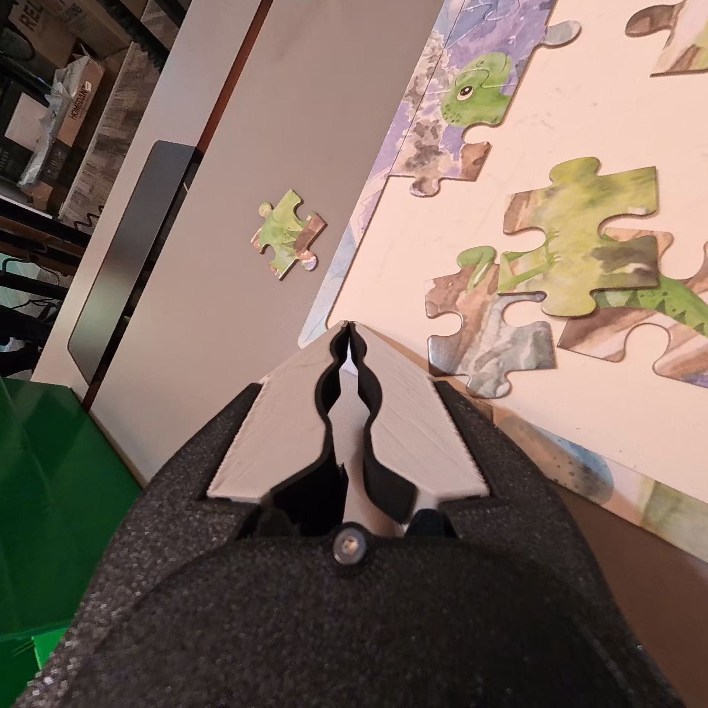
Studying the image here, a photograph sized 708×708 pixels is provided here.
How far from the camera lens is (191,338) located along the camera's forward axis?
0.228 meters

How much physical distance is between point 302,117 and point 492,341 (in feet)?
0.669

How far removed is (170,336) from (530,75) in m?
0.277

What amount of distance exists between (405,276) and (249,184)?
0.159 metres

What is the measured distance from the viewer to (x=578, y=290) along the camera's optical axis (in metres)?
0.108

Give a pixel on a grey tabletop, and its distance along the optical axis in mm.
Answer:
[291, 126], 212 mm

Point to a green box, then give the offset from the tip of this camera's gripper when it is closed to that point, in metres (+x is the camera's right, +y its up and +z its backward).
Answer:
[46,479], offset (-0.195, -0.094, -0.035)

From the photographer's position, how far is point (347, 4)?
205 mm

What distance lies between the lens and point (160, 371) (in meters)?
0.240

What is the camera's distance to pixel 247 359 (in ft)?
0.633

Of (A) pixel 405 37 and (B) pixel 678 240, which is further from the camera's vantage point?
(A) pixel 405 37

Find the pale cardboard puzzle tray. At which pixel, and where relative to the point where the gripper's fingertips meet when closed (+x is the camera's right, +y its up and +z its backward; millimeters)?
(421, 214), offset (34, 55, 3)

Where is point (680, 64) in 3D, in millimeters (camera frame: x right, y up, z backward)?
(117, 104, -106)

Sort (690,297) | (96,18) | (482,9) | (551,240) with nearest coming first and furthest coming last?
(690,297), (551,240), (482,9), (96,18)

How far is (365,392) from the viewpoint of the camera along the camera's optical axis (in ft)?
0.358

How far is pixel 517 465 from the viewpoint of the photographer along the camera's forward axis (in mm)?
70

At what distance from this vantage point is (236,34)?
0.902 feet

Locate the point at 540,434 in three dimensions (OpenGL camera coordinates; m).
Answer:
(0.068, -0.029, -0.108)

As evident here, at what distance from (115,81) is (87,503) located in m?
3.976

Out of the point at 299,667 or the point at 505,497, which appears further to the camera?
the point at 505,497
